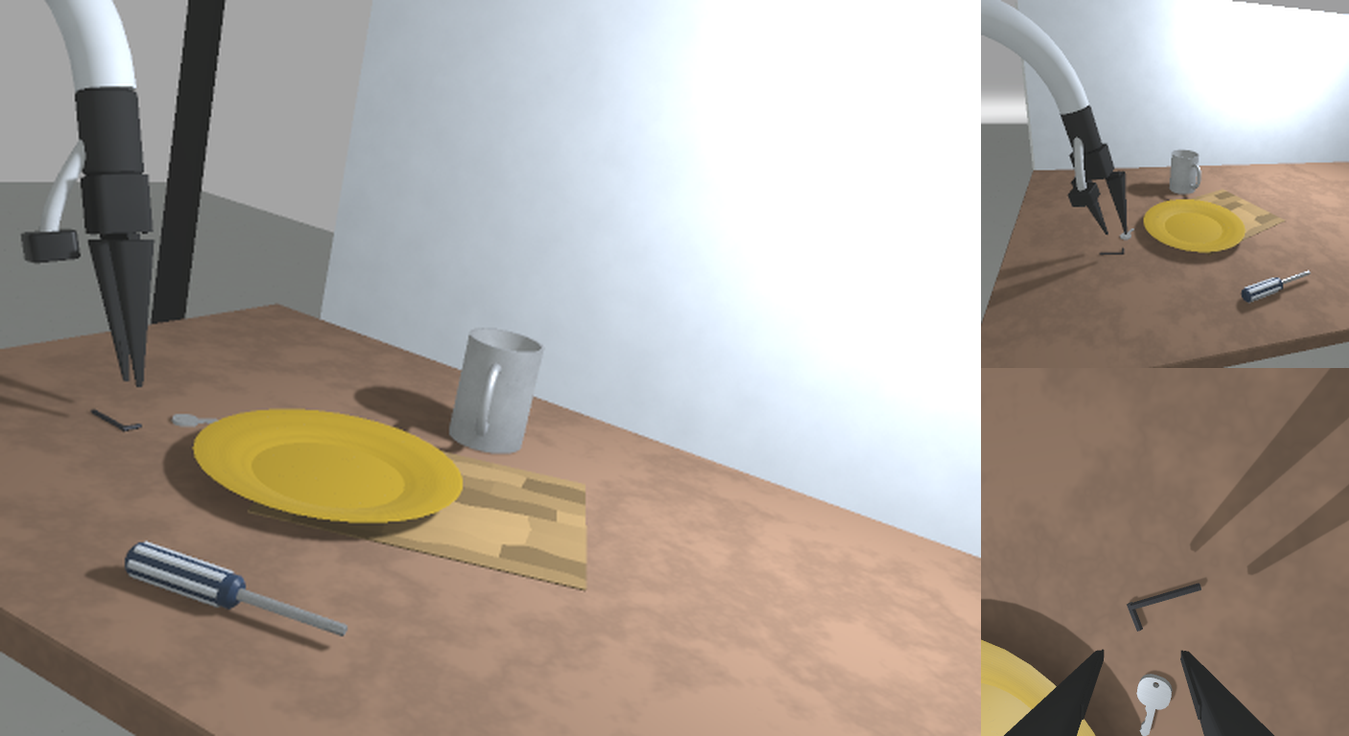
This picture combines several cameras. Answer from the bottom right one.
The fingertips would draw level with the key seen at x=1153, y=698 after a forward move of 1.5 inches.
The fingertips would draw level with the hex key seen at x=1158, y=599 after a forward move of 1.1 inches.
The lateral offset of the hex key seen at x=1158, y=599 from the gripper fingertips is 0.4 inches to the right.
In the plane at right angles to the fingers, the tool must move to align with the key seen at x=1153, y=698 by 0.2 inches to the right and 1.9 inches down.
